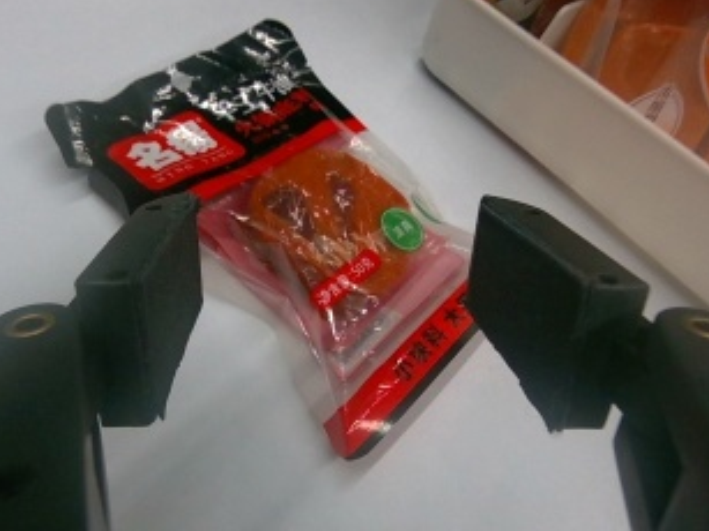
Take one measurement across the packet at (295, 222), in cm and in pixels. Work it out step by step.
Physical span ~ 15.4 cm
Opposite edges: (156, 73), (438, 375)
Span in the image = sqrt((438 - 156)**2 + (375 - 73)**2) = 413 px
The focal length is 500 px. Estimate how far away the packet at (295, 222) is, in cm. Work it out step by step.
Depth = focal length * physical span / span in the image = 500 * 15.4 / 413 = 18.6 cm
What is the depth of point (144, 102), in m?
0.190
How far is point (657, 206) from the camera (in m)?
0.206
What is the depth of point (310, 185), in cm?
17.6
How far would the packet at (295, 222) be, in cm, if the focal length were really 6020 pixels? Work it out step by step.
Depth = focal length * physical span / span in the image = 6020 * 15.4 / 413 = 224.5 cm
